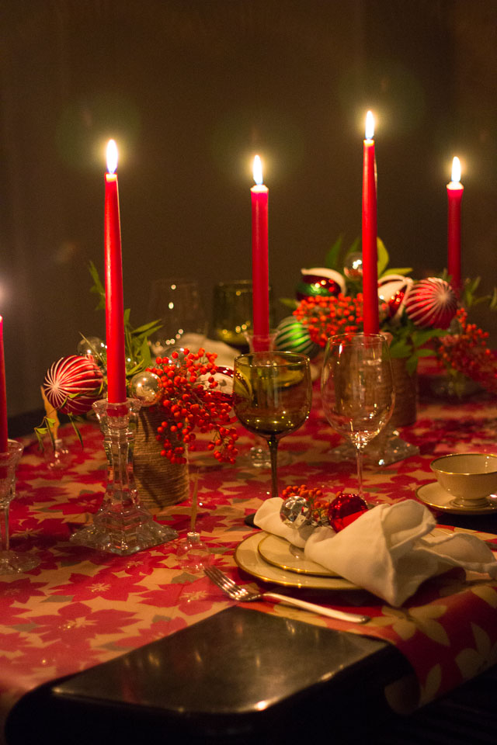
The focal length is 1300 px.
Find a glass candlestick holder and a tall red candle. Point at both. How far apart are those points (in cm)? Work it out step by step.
Glass candlestick holder: at (120, 490), depth ≈ 136.0 cm
Tall red candle: at (114, 284), depth ≈ 131.1 cm
Difference across the image ≈ 21.1 cm
Depth difference = 136.0 - 131.1 = 4.9 cm
Distance = sqrt(difference across the image^2 + depth difference^2) = sqrt(21.1^2 + 4.9^2) = 21.7 cm
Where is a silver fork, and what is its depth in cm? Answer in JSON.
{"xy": [275, 596], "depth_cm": 116.0}
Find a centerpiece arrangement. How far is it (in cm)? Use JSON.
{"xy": [159, 399], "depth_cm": 142.3}
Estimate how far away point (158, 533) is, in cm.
135.0
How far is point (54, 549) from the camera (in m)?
1.337
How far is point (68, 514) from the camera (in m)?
1.441
